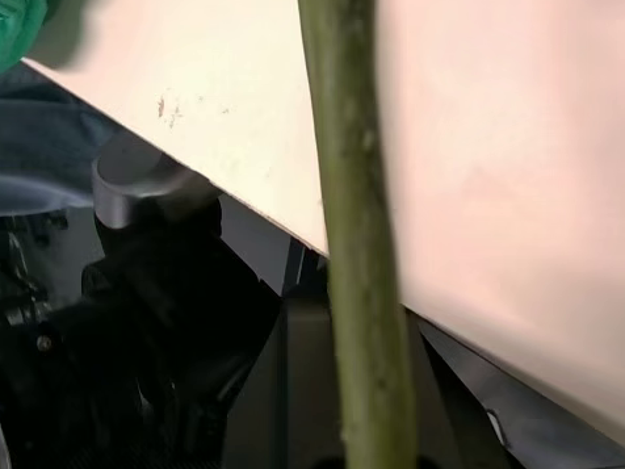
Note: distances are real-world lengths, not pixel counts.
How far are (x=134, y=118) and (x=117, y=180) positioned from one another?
23.9 centimetres

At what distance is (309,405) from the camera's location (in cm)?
6.5

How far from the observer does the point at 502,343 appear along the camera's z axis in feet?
0.26

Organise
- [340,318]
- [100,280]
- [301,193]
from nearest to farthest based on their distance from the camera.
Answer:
[340,318] < [301,193] < [100,280]

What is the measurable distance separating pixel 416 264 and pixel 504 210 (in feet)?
0.05

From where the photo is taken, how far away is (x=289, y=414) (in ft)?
0.21

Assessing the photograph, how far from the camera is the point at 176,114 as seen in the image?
0.392 feet

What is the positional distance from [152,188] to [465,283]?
30.2 centimetres

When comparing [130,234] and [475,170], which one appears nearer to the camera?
[475,170]

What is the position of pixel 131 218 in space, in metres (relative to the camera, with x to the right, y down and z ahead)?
(-0.123, -0.011, 0.349)

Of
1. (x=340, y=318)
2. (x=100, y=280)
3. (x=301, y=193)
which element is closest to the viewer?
(x=340, y=318)

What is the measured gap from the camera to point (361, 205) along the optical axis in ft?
0.23

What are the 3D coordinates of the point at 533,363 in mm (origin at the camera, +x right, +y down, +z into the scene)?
(32, 19, 76)

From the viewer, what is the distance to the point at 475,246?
7.6 centimetres

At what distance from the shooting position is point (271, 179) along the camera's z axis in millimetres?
105

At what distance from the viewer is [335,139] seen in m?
0.07

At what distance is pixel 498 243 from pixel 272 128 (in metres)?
0.05

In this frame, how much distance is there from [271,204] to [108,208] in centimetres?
28.5

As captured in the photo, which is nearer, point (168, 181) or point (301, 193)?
point (301, 193)

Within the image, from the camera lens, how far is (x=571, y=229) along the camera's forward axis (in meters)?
0.07

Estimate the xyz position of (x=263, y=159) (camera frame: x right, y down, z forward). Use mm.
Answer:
(-10, -15, 106)

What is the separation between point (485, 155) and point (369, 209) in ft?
0.06

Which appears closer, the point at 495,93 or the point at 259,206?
the point at 495,93
